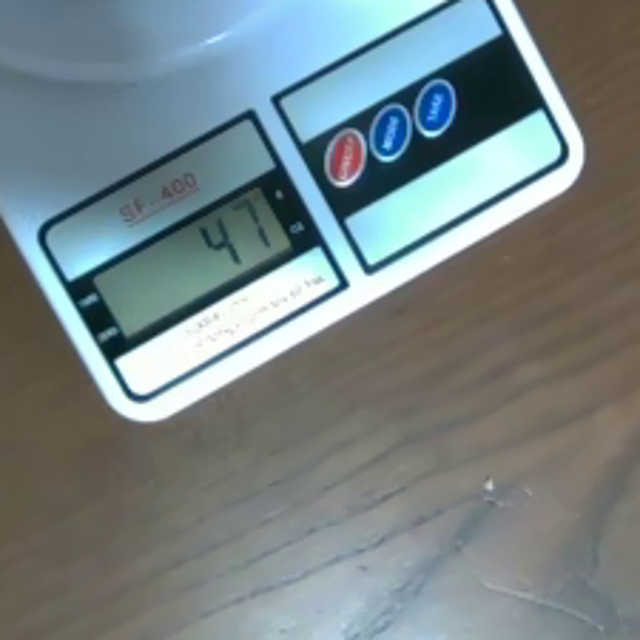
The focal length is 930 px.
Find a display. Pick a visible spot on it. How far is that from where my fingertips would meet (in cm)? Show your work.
Where the fingertips would meet: at (243, 599), depth: about 9.5 cm
Display: at (234, 237), depth: about 25.2 cm
Forward = object depth - fingertip depth = 25.2 - 9.5 = 15.7 cm
Right of the fingertips: about -0.4 cm
Down from the fingertips: about -4.3 cm
Distance = sqrt(forward^2 + right^2 + down^2) = sqrt(15.7^2 + (-0.4)^2 + (-4.3)^2) = 16.3 cm
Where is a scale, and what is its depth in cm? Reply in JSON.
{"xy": [260, 118], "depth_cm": 25.1}
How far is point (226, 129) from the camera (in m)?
0.25
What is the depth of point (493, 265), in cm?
27.0
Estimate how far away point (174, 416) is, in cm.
26.5
